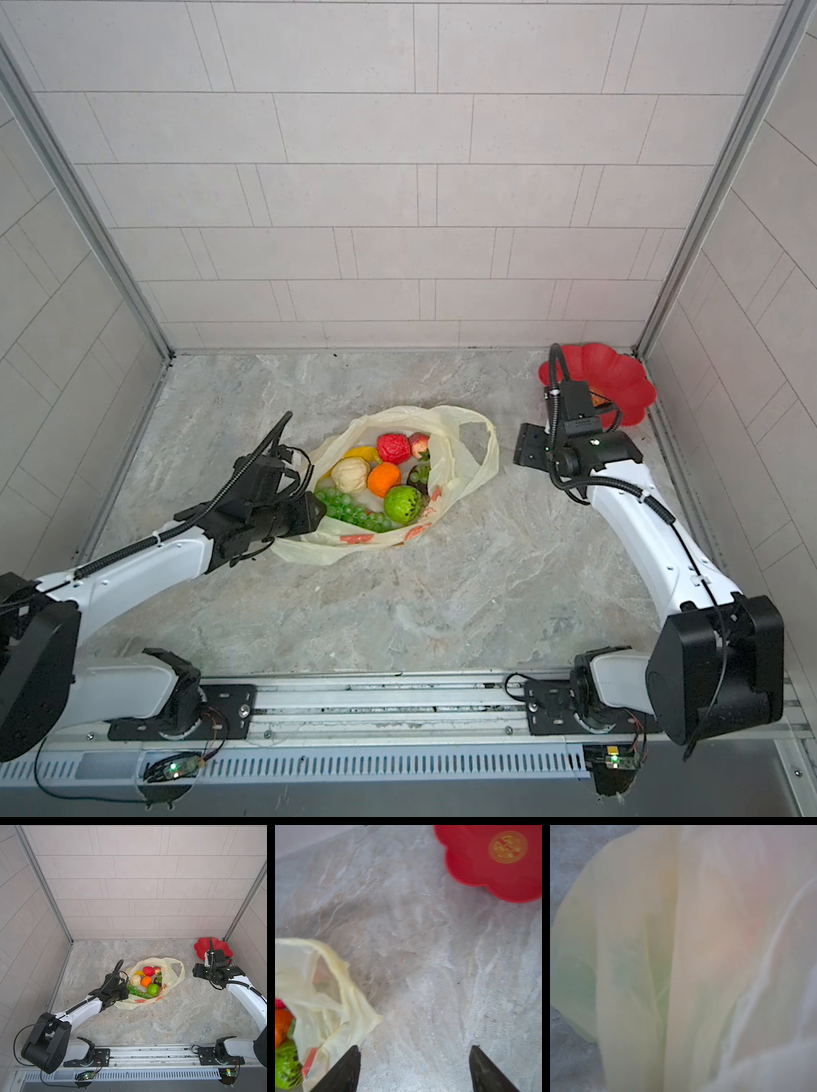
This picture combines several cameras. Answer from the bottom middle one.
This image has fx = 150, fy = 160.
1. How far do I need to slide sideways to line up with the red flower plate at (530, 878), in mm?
Right 195 millimeters.
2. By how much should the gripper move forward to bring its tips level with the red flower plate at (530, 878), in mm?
229 millimeters.
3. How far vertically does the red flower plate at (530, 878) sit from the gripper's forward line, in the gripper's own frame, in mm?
Up 98 millimeters.
